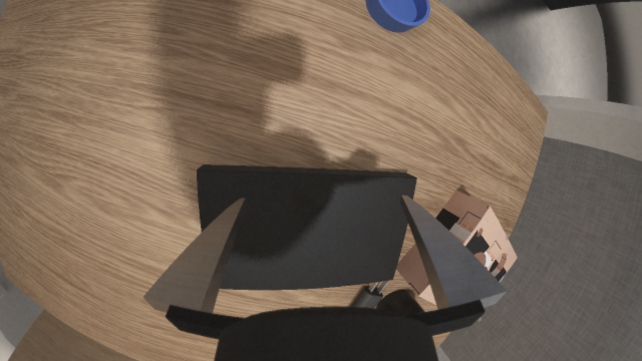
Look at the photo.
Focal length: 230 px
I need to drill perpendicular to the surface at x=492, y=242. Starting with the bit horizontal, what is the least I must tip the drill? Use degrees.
90 degrees
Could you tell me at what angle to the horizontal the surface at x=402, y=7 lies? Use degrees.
0 degrees
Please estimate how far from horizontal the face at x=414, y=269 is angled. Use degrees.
90 degrees
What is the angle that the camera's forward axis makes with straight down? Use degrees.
19 degrees
